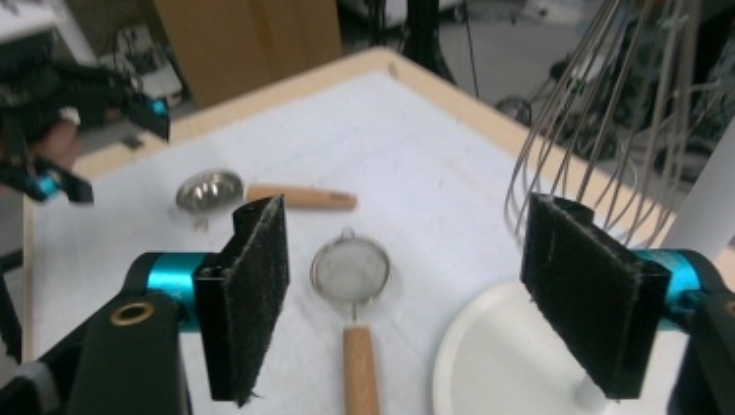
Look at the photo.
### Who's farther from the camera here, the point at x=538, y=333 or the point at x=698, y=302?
The point at x=538, y=333.

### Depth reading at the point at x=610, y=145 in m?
1.48 meters.

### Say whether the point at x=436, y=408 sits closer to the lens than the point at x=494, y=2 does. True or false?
True.

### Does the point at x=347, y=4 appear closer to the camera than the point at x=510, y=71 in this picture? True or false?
False.

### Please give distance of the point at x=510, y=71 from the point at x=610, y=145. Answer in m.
0.64 meters.

